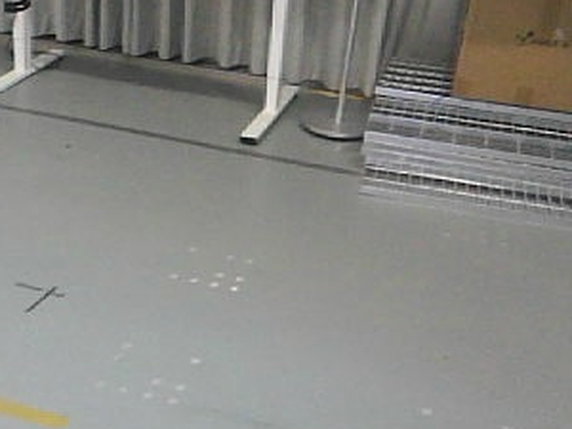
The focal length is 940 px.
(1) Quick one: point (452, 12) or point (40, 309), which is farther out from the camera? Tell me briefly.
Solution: Of point (40, 309) and point (452, 12), the one with the larger depth is point (452, 12).
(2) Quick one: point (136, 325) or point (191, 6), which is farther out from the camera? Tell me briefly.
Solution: Of point (191, 6) and point (136, 325), the one with the larger depth is point (191, 6).
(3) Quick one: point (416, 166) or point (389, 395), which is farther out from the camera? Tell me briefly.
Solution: Of point (389, 395) and point (416, 166), the one with the larger depth is point (416, 166).
